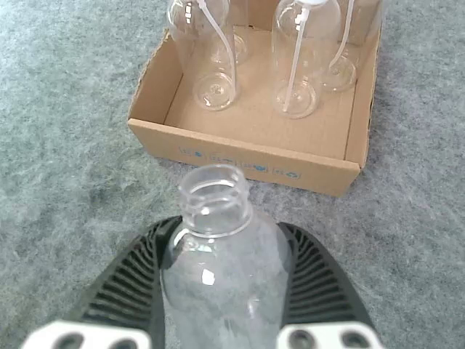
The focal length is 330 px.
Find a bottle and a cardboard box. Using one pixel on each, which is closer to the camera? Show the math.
Bottle: pixel (227, 258), depth ≈ 11.0 cm
Cardboard box: pixel (160, 110), depth ≈ 27.4 cm
Depths: 11.0 < 27.4
Closer to the camera: bottle
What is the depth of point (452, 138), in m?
0.264
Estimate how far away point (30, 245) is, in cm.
25.4
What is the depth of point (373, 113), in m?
0.280
